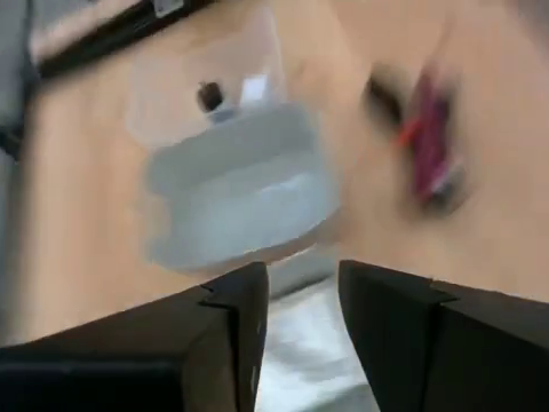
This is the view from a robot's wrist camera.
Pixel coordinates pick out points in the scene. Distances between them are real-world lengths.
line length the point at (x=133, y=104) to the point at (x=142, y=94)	2.3 cm.
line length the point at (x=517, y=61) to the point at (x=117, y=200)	53.5 cm.
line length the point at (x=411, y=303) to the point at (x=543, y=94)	44.1 cm.
